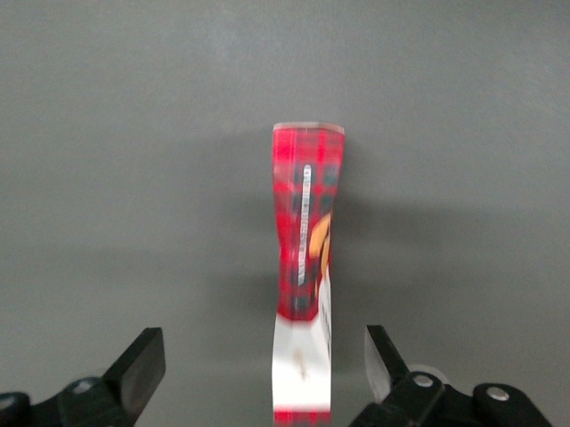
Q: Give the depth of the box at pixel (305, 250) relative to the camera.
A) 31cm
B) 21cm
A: B
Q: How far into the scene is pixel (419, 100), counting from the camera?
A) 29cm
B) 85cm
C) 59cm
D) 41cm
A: A
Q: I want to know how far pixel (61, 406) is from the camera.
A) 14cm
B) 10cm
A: B
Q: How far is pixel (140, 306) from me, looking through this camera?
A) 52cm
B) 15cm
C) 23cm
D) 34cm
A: D
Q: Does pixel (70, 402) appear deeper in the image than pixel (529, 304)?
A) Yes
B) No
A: B
